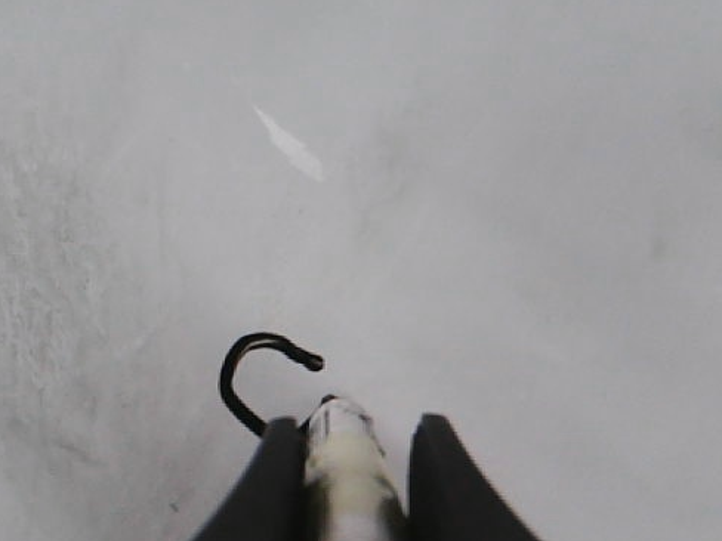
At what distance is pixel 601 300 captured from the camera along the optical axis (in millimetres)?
166

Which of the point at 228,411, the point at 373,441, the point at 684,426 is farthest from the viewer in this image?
the point at 228,411

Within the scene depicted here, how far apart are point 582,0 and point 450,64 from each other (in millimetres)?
33

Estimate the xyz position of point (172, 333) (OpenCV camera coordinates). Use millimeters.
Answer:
(-55, 18, 211)

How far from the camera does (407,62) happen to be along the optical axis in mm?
187

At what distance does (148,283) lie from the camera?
21.5cm

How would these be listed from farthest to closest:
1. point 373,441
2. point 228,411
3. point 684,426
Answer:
1. point 228,411
2. point 373,441
3. point 684,426

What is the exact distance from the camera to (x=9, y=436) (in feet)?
0.76

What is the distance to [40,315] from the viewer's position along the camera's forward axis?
23.1cm

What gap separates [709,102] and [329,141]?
0.09 m

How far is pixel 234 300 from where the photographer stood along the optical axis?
20.4cm

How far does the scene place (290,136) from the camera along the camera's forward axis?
0.654 feet

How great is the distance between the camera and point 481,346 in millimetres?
176

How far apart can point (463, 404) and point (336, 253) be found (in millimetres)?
51

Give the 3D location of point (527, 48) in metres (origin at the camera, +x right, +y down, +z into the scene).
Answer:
(0.040, -0.053, 0.175)

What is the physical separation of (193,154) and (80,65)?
0.05 metres

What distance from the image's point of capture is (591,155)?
0.553 ft

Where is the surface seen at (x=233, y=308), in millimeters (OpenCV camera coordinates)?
(-36, 11, 204)

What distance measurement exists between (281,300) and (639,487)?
0.325 ft

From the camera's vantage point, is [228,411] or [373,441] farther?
[228,411]

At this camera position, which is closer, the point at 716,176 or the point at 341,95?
the point at 716,176

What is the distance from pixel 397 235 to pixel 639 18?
7.5 cm

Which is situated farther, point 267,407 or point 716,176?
point 267,407
